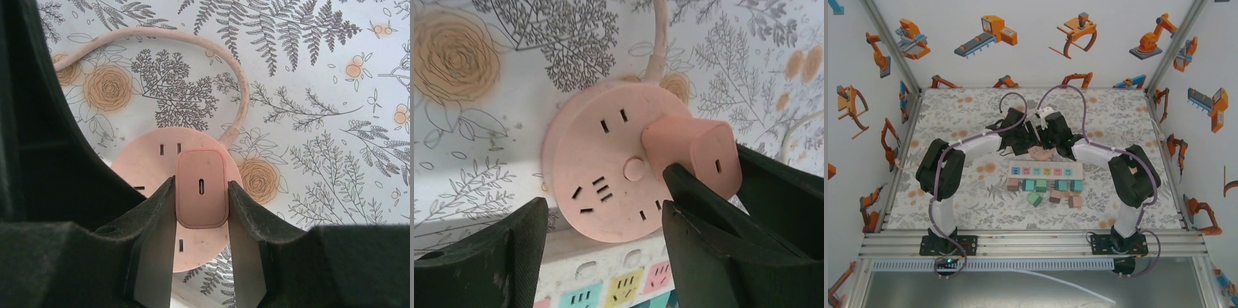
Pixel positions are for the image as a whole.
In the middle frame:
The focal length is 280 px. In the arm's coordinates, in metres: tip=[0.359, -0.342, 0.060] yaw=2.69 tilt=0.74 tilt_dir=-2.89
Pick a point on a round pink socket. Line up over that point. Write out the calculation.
Round pink socket: at (597, 165)
Where the gripper would land: (589, 193)
Gap right in the picture ≈ 0.006 m
Gap up in the picture ≈ 0.016 m
Picture right, in the arm's axes = (cos(yaw), sin(yaw)) = (cos(2.69), sin(2.69)) = (-0.900, 0.436)
Picture up, in the arm's axes = (-sin(yaw), cos(yaw)) = (-0.436, -0.900)
Move = gap right × picture right + gap up × picture up = 0.006 × (-0.900, 0.436) + 0.016 × (-0.436, -0.900) = (-0.012, -0.012) m
New position = tip + move = (0.359, -0.342) + (-0.012, -0.012) = (0.347, -0.354) m
Distance to move = √((-0.012)² + (-0.012)²) = 0.017 m
Lined up to begin with (within 0.02 m)? 0.017 < 0.02, so yes
